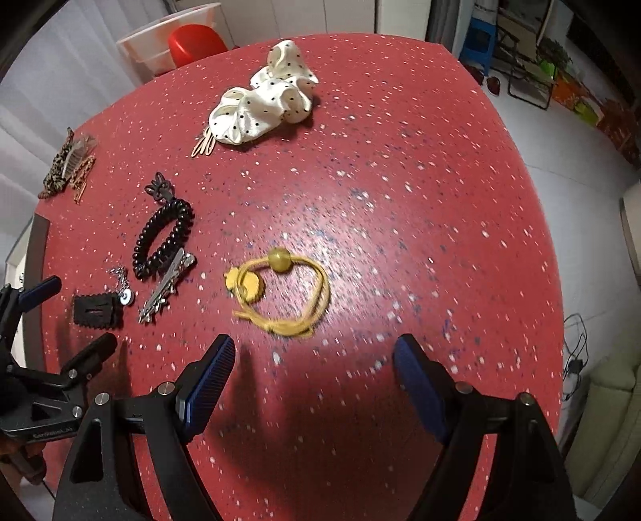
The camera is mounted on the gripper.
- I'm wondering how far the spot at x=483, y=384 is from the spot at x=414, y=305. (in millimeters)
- Roughly 72 mm.
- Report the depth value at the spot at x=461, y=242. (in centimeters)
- Estimated at 14 cm.
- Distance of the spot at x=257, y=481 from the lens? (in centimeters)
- The spot at x=257, y=481 sits about 11 cm away.
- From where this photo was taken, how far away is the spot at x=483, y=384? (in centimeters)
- 12 cm or so.
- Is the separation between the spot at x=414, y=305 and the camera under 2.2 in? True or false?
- false
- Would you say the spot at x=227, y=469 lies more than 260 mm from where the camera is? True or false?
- false
